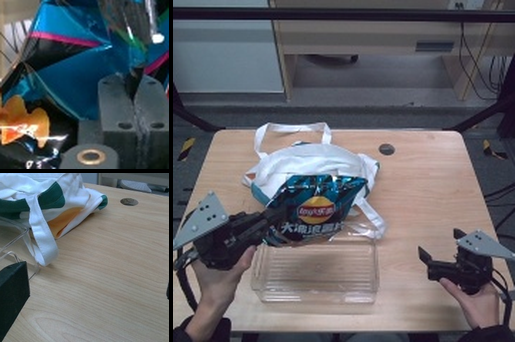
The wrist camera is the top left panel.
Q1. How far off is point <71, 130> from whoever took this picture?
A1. 0.125 m

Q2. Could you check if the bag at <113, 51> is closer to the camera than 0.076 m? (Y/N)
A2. N

